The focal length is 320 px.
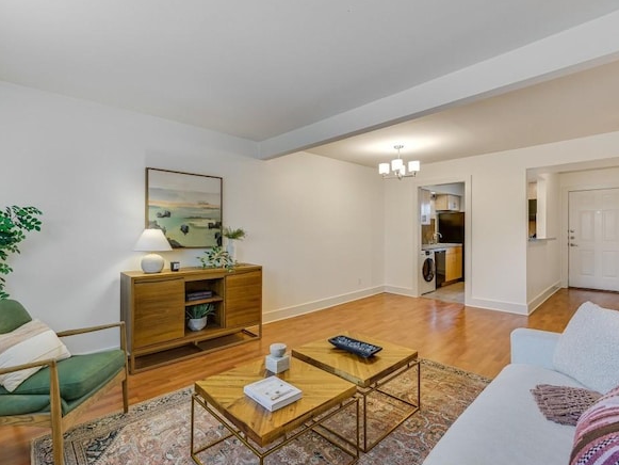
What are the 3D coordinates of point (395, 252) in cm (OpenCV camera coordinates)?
(163, 38, 615)

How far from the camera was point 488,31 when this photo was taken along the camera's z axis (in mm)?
1912

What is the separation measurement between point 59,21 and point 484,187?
530 cm

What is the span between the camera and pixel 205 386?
168 centimetres

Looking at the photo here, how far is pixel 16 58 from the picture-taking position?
2.19 metres

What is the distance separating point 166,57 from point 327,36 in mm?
1095

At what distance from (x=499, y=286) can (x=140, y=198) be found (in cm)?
501

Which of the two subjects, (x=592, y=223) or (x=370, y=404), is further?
(x=592, y=223)

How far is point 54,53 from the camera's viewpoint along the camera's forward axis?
7.00 feet

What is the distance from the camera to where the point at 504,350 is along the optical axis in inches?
129

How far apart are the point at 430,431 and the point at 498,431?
0.87m

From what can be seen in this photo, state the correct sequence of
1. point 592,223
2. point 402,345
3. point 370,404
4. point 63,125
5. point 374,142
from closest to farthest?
point 370,404 < point 63,125 < point 402,345 < point 374,142 < point 592,223

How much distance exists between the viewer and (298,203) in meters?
4.72

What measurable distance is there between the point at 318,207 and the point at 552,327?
11.3ft

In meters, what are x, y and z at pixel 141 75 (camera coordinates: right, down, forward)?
(-1.27, -1.18, 2.42)

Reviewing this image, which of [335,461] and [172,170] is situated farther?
[172,170]

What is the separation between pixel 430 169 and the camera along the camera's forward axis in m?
5.69

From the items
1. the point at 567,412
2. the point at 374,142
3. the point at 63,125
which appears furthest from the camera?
the point at 374,142

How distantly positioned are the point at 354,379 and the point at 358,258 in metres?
3.99

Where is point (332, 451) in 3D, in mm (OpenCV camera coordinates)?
(128, 1207, 1773)

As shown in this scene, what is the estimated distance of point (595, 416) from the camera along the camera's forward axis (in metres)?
0.96

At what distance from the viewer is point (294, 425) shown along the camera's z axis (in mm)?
1402

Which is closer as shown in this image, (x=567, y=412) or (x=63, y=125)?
(x=567, y=412)
